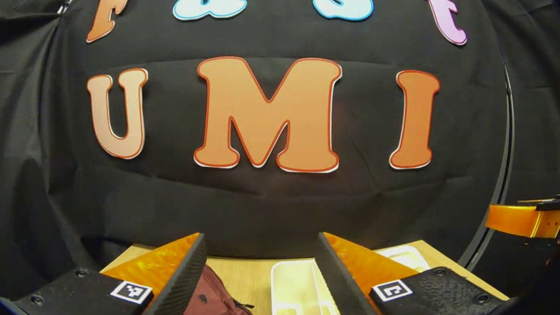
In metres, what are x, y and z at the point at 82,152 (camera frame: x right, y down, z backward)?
(-0.525, 0.002, -0.442)

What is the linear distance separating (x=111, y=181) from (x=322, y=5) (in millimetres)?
682

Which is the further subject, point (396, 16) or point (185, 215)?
point (185, 215)

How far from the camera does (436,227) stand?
57.2 cm

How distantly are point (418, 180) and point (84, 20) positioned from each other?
100.8 cm

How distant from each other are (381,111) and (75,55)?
2.480 ft

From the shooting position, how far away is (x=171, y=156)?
17.75 inches

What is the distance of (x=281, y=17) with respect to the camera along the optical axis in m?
0.348

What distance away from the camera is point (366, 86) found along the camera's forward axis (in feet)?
1.327

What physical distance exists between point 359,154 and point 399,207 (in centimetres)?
22.3

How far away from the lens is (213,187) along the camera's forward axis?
489 mm

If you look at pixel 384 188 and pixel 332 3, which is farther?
pixel 384 188

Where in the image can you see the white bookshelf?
(299, 312)

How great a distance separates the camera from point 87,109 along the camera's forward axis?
400mm

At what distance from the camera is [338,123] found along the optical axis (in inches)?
17.15

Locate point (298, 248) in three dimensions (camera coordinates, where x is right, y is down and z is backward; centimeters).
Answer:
(5.3, 27.5, -56.2)

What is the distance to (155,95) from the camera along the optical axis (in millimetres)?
401

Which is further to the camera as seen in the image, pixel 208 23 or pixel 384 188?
pixel 384 188
